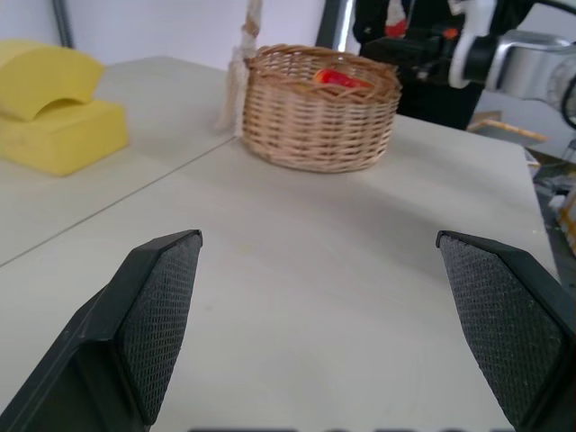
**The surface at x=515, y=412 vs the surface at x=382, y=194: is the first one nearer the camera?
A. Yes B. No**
A

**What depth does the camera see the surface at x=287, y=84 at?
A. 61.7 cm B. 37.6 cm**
B

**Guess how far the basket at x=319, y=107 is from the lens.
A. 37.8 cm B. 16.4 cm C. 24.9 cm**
A

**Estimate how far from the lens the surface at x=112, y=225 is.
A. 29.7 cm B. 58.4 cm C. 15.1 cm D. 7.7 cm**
A

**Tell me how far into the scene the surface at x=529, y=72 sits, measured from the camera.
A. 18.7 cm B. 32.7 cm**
B

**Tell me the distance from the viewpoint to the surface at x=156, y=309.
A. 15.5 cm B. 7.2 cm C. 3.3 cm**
B

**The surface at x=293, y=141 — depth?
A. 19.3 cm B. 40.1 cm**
B

